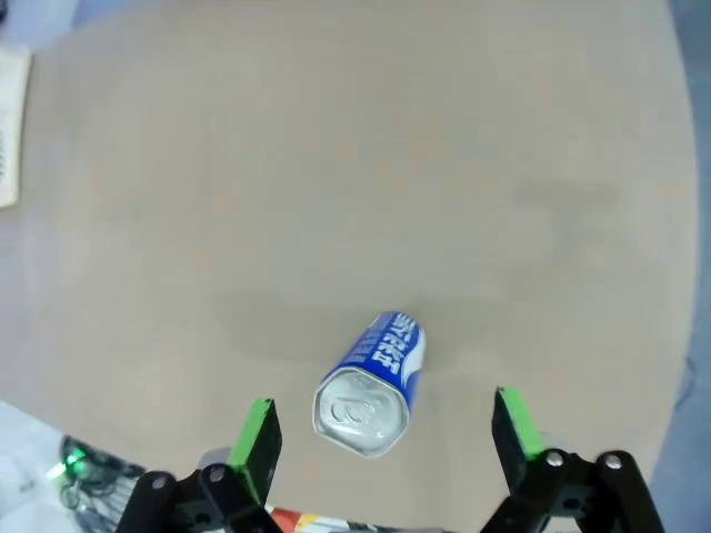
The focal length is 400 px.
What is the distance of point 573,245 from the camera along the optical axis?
0.281 meters

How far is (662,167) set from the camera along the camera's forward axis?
25.2cm

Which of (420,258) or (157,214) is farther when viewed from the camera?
(157,214)

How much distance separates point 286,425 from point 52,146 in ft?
1.511

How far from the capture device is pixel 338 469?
1.158ft

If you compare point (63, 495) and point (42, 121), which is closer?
point (42, 121)

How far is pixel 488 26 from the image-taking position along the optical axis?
0.900 ft

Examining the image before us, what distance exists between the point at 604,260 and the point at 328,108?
10.12 inches

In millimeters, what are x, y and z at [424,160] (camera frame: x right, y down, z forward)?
(54, -89, 301)

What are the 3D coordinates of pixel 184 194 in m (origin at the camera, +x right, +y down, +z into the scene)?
(-0.163, -0.076, 0.357)

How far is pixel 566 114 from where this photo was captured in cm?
26.9

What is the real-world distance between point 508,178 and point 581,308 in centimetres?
11.9

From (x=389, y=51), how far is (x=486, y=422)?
1.056 feet

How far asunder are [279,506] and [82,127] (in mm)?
498

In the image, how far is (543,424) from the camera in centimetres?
30.2

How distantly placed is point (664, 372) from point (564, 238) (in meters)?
0.158

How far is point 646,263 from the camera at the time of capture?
26.6 cm

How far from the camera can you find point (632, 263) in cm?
26.9

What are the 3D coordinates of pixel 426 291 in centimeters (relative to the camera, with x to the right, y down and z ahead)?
(5.6, 1.4, 31.3)

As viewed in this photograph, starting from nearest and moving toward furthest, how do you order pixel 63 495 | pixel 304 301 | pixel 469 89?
pixel 469 89 → pixel 304 301 → pixel 63 495

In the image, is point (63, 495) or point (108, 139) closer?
point (108, 139)

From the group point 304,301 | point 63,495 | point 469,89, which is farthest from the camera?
point 63,495

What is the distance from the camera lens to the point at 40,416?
0.483 metres
